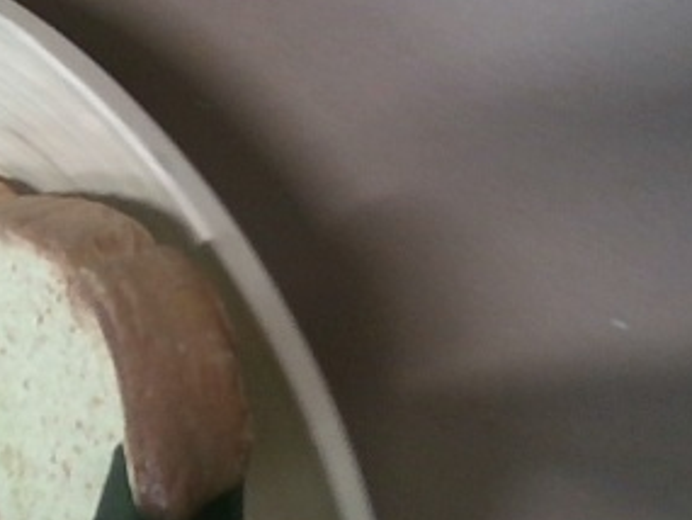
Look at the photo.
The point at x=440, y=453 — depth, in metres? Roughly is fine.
Estimated at 0.22 metres.
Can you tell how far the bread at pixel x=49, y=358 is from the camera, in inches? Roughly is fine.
That's 7 inches.
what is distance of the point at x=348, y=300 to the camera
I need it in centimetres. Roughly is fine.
Around 21 centimetres.
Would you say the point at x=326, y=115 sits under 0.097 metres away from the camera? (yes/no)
No
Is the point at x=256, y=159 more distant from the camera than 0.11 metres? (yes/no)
Yes
